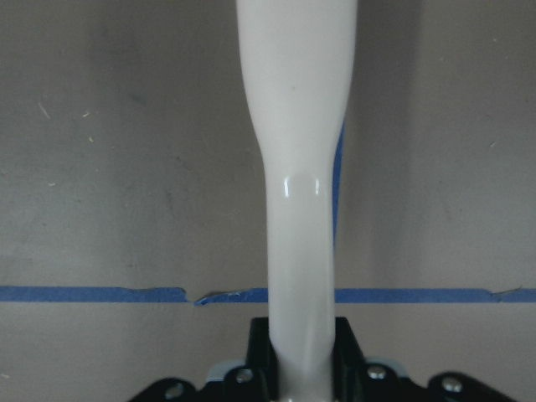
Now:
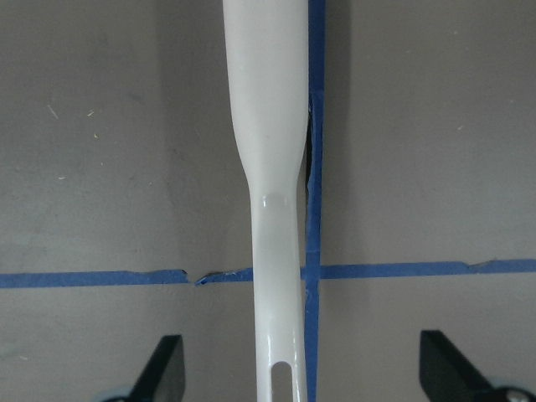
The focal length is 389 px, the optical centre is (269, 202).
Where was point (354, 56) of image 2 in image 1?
[382, 62]
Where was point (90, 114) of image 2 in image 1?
[85, 114]
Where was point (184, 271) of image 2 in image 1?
[183, 290]
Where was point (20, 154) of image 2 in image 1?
[6, 156]
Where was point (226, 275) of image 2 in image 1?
[229, 295]
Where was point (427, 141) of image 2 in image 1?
[456, 159]
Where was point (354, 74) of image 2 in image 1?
[380, 82]
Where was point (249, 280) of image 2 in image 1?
[254, 300]
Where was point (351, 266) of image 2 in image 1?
[365, 290]
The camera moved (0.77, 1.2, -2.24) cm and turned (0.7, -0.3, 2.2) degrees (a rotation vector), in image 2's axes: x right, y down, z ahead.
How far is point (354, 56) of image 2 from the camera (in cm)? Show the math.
In image 1: (382, 62)
Lens distortion: small
Corrected for the turn = (382, 62) rotated by (-0.7, 0.3, -2.2) degrees = (378, 63)
Parallax in x = 378 − 354 = 24 px
Pixels from centre = 378 − 269 = 109 px
Depth = (focal length × move right − pixels from centre × move ahead) / parallax = (389 × 0.77 − 109 × (-2.24)) / 24 = (299.53 − (-244.16)) / 24 = 543.69 / 24 = 22.7 cm
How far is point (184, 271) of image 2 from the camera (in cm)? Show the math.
In image 1: (183, 290)
Lens distortion: small
Corrected for the turn = (183, 290) rotated by (-0.7, 0.3, -2.2) degrees = (188, 298)
Parallax in y = 298 − 271 = 27 px
Pixels from centre = 298 − 202 = 96 px
Depth = (focal length × move down − pixels from centre × move ahead) / parallax = (389 × 1.2 − 96 × (-2.24)) / 27 = (466.8 − (-215.04)) / 27 = 681.84 / 27 = 25.3 cm
